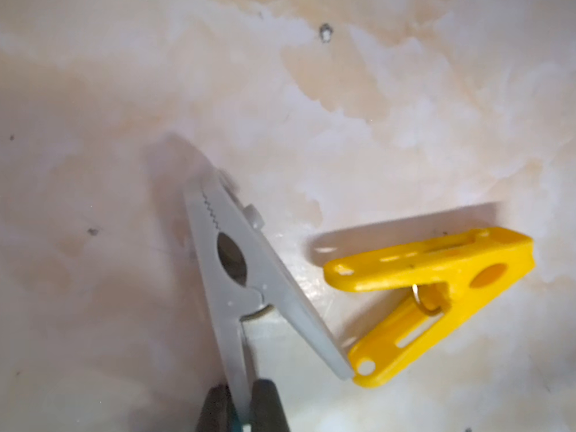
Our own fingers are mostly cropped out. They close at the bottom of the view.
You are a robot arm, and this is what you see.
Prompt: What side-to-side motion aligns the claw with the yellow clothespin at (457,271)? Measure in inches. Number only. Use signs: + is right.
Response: +2.1

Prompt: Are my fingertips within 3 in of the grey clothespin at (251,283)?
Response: Yes.

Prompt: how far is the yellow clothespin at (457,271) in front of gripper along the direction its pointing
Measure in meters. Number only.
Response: 0.013

